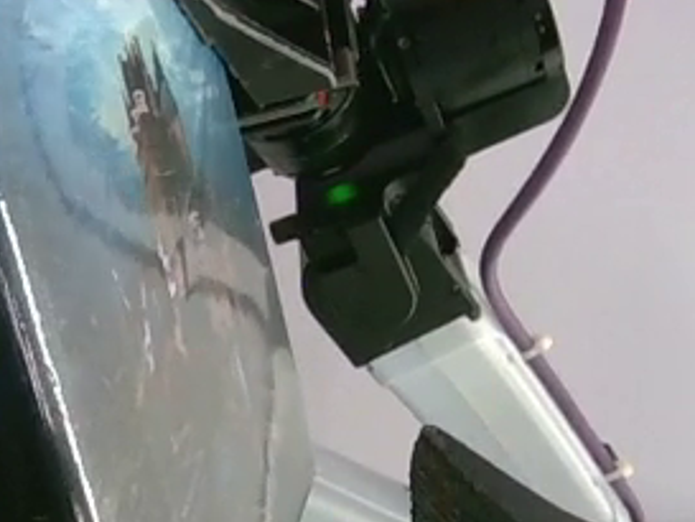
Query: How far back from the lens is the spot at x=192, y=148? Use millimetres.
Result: roughly 214 millimetres
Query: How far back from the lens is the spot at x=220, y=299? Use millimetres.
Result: roughly 214 millimetres
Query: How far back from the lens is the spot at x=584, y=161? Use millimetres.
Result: roughly 787 millimetres
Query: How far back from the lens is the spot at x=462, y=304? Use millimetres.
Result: roughly 417 millimetres
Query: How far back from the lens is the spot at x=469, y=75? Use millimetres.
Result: roughly 353 millimetres
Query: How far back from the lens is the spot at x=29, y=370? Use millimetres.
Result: roughly 127 millimetres
